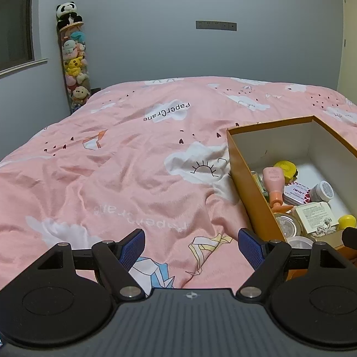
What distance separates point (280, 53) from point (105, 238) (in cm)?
240.6

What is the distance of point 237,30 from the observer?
1.649 m

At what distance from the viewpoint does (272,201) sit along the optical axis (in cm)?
33.9

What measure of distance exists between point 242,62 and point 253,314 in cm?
230.5

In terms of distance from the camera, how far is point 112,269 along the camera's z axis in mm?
75

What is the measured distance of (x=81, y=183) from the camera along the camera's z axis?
38.4cm

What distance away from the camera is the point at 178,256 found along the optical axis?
0.285 m

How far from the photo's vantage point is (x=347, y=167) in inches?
11.35

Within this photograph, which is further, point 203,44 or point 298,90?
point 203,44

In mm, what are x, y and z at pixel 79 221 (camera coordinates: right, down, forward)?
(-165, 70, 304)

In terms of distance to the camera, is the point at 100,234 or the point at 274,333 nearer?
the point at 274,333

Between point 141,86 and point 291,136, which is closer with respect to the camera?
point 291,136

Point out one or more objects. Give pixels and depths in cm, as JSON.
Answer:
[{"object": "pink quilt", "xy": [135, 175], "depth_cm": 41.1}]

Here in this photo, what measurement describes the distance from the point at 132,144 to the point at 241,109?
433 millimetres

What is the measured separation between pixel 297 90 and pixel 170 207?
44.64 inches

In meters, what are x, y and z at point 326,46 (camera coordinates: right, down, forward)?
(1.748, -1.613, 1.581)

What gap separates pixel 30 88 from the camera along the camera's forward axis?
1.255 metres

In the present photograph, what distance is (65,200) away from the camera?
32.4 cm
